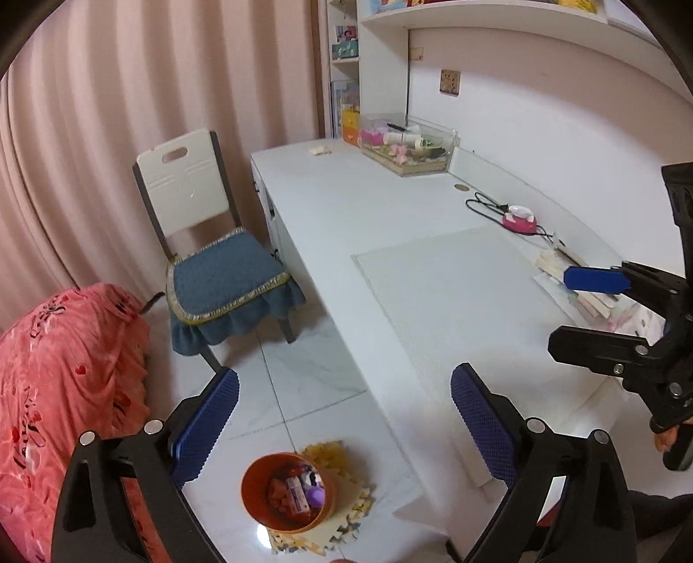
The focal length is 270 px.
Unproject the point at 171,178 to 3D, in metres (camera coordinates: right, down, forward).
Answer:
(-0.685, -0.419, 0.857)

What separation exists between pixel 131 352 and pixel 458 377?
1310 millimetres

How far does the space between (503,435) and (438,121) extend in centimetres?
99.5

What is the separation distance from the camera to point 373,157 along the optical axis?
888 mm

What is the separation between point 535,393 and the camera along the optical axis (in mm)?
283

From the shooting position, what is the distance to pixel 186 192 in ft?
3.027

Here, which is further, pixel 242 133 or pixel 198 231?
pixel 198 231

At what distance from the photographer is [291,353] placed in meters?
1.169

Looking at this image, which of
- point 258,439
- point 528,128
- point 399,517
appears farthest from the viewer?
point 258,439

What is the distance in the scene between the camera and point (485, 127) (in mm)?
631

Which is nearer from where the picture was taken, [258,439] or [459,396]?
[459,396]

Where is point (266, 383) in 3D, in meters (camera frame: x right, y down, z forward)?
(-0.337, 0.429, 1.059)

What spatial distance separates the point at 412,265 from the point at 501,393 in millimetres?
265

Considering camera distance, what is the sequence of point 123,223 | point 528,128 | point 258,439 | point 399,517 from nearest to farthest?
point 528,128 < point 399,517 < point 258,439 < point 123,223

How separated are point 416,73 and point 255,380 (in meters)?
1.405

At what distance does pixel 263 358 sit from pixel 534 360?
1.079 m

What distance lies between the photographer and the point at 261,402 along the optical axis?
3.249 feet

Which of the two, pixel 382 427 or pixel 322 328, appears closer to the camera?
pixel 382 427

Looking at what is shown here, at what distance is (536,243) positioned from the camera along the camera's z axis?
54.0 centimetres

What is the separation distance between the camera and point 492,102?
563 mm

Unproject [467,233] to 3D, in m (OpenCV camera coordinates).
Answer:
(0.269, -0.110, 0.556)

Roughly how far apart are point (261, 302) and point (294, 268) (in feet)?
0.756

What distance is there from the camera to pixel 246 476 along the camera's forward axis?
513mm
